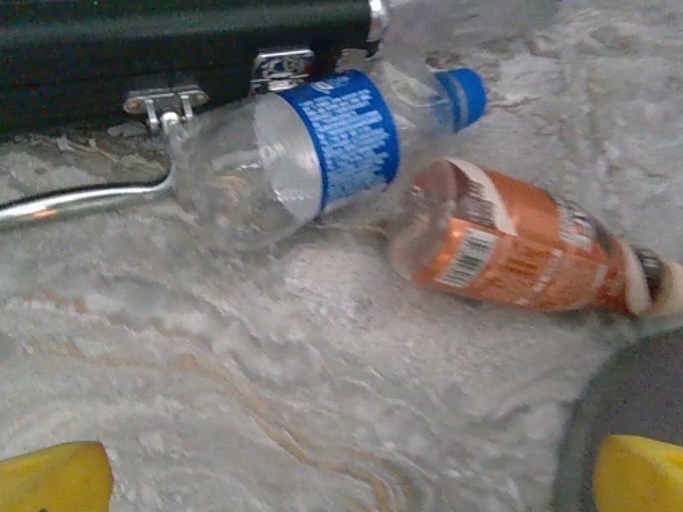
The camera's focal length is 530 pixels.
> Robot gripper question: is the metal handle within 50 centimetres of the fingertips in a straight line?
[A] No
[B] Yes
[B] Yes
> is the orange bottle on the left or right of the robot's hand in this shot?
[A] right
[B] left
[A] right
